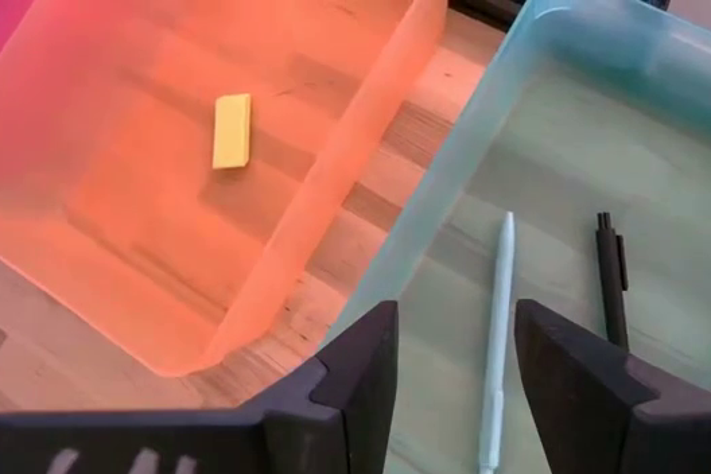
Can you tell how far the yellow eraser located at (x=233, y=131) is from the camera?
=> 26.9 cm
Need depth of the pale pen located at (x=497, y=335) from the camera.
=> 23.9 cm
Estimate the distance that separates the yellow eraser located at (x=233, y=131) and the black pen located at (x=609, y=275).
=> 23.6 cm
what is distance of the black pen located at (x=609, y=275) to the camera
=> 23.3 cm
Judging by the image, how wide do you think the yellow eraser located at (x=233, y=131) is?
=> 2.2 cm
